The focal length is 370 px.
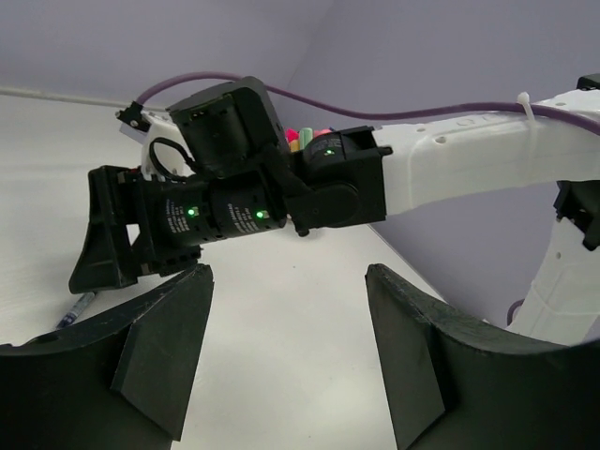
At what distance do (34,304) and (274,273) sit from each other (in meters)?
0.284

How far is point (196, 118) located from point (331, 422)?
33.6 cm

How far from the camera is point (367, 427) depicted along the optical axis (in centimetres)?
41.3

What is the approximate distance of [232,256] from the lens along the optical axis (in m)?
0.508

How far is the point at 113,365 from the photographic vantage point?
74mm

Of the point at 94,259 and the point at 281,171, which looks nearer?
the point at 281,171

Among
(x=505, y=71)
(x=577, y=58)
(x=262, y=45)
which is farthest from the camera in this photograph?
(x=262, y=45)

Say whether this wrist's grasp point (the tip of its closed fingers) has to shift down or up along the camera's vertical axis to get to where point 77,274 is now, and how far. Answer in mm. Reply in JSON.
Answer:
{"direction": "down", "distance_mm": 22}

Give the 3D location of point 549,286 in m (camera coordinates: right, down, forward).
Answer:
(0.247, 0.056, 0.363)

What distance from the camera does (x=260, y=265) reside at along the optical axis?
1.719 ft

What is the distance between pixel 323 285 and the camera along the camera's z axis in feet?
1.864

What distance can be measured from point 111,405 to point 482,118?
298 millimetres

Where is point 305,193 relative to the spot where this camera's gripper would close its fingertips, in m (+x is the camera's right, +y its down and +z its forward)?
(0.008, -0.042, 0.110)

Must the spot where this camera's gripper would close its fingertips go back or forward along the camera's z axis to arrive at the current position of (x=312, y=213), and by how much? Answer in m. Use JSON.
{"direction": "forward", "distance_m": 0.117}

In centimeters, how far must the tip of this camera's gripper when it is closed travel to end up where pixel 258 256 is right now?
39.3

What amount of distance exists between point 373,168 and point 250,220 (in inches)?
3.85

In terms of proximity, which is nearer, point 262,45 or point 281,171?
point 281,171

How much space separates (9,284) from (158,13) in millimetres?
513

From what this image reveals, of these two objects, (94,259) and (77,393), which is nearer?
(77,393)

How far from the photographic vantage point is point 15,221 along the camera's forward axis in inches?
14.67

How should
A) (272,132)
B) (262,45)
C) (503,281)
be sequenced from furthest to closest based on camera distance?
(262,45) → (503,281) → (272,132)

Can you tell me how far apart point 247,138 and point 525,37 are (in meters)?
0.655

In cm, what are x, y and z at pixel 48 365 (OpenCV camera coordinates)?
(-3.9, 2.0, 5.5)

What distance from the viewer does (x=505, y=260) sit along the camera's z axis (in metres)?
0.726

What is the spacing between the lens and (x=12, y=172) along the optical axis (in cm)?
41.7

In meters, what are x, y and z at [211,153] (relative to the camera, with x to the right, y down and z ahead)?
(-0.063, -0.053, 0.252)

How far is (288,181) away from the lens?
25.6 cm
